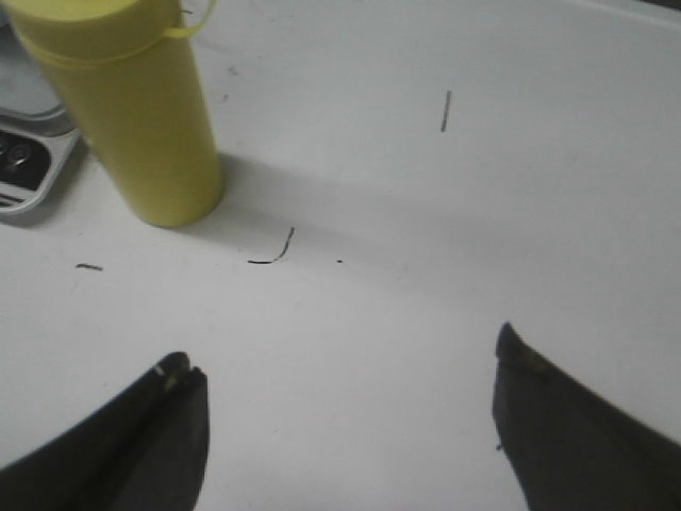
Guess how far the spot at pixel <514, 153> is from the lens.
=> 14.7 inches
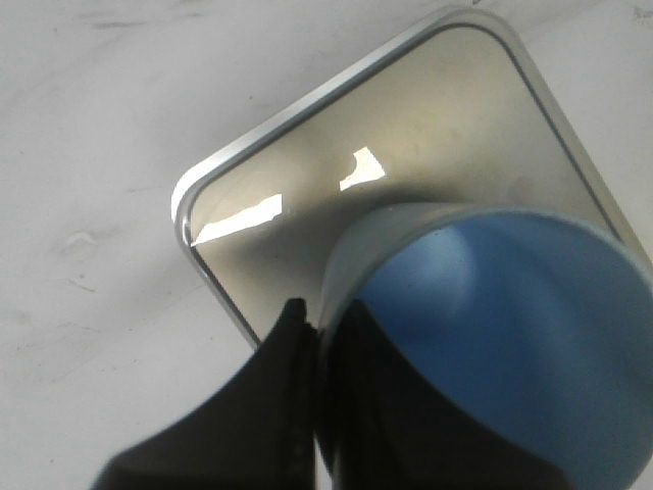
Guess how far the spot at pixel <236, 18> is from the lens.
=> 8.2 inches
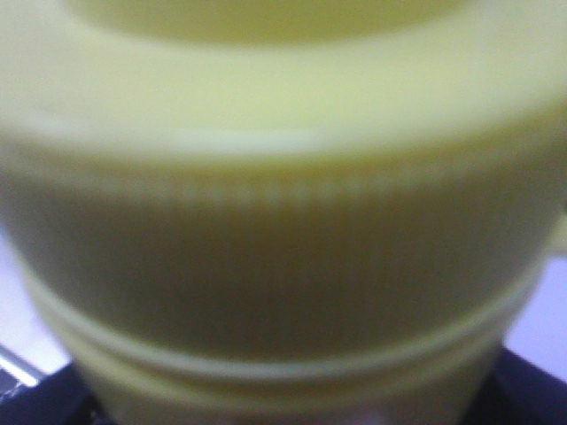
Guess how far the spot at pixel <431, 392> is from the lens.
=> 2.8 inches
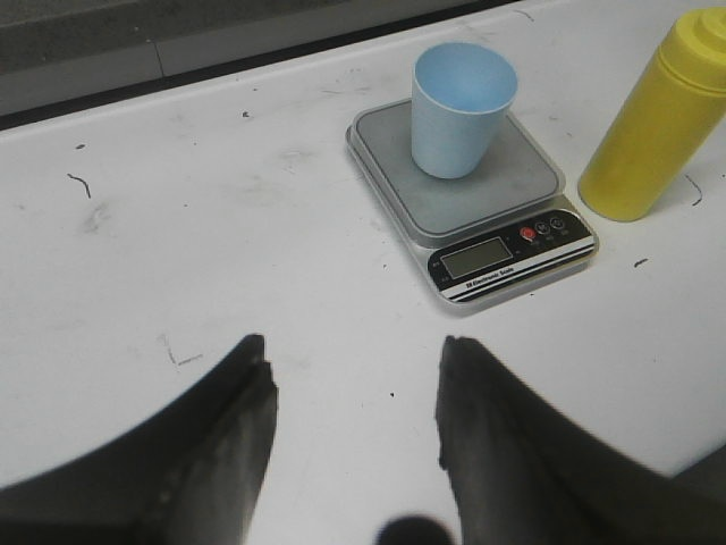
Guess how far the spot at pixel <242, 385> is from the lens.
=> 3.8 inches
